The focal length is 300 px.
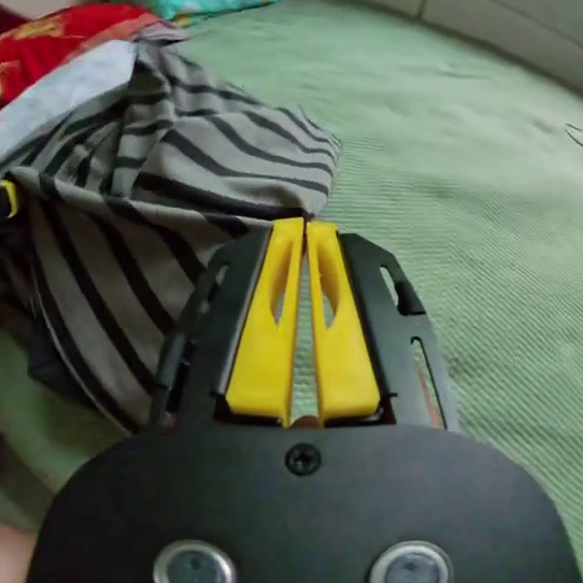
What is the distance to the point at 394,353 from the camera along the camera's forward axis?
7.1cm

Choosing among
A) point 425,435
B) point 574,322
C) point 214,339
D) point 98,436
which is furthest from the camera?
point 574,322

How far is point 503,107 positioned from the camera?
434mm

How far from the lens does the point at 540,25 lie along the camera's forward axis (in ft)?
1.792

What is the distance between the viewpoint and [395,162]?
303 mm

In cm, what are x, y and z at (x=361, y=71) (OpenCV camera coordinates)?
(12.1, -38.0, 42.2)

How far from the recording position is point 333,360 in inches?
2.85

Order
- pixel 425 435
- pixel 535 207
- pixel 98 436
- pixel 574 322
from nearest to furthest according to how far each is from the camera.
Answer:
pixel 425 435
pixel 98 436
pixel 574 322
pixel 535 207

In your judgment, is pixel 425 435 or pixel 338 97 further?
pixel 338 97

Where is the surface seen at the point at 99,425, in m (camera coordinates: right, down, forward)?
(-0.138, 0.102, 0.187)

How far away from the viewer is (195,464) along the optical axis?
5.1cm

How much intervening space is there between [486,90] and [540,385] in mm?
618

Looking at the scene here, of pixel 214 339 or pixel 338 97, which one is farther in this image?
pixel 338 97

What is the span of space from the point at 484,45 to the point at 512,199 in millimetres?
929

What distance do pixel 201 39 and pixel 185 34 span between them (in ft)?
0.139

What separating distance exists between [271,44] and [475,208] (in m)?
0.510

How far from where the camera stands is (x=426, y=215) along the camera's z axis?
0.272 m

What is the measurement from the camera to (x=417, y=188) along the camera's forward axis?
0.941 ft

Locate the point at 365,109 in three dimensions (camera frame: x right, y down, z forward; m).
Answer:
(0.101, -0.248, 0.354)

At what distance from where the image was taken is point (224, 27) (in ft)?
1.705

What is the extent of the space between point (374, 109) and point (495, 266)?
26.9 centimetres

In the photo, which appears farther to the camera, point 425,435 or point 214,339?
point 214,339

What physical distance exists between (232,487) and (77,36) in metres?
0.676
